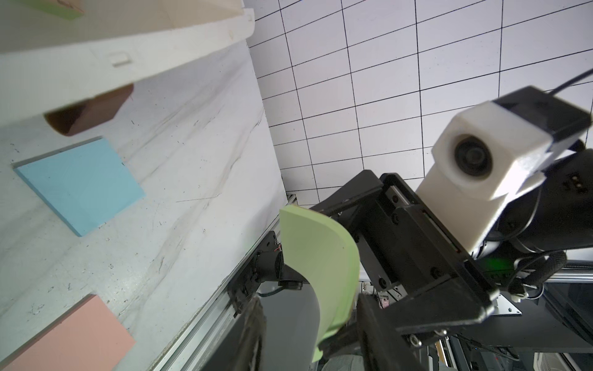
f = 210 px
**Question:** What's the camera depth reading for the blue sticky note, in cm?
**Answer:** 22.6

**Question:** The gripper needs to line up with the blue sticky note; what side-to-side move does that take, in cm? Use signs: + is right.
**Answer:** -24.3

